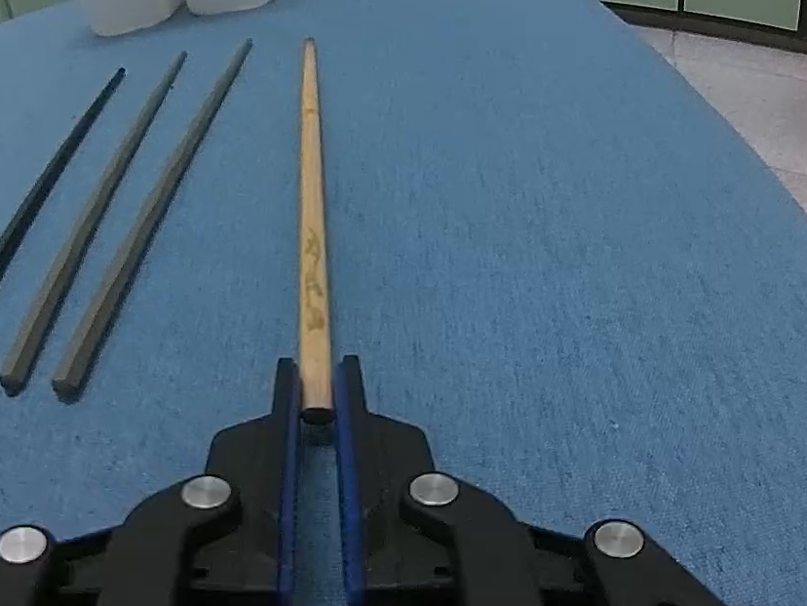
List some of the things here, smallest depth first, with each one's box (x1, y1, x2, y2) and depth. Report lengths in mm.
1. wooden chopstick: [298, 40, 334, 424]; 138 mm
2. gray chopstick: [52, 39, 251, 402]; 146 mm
3. gray chopstick: [0, 53, 186, 396]; 171 mm

